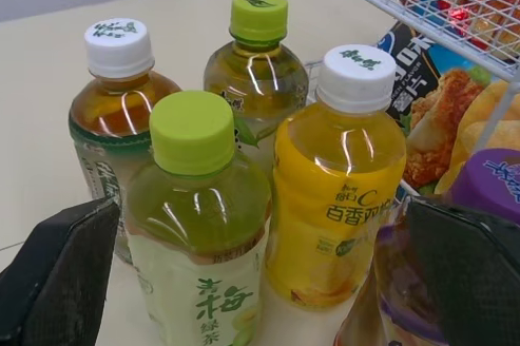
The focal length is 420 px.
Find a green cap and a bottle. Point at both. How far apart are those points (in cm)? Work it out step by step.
Green cap: pixel (190, 121), depth ≈ 14.3 cm
Bottle: pixel (197, 209), depth ≈ 15.4 cm
Difference in the image plane ≈ 3.1 cm
Depth difference = 15.4 - 14.3 = 1.1 cm
Total distance = √(difference in the image plane² + depth difference²) = √(3.1² + 1.1²) = 3.3 cm
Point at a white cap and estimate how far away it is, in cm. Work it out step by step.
Position in the image: (117, 42)
Opposite edges: (86, 53), (150, 43)
Apparent span = √((150 - 86)² + (53 - 43)²) = 65 px
Real span ≈ 2.9 cm
Depth = focal length × real span / apparent span = 420 × 2.9 / 65 = 18.7 cm
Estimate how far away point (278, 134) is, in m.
0.20
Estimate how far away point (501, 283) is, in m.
0.07
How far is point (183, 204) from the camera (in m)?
0.15
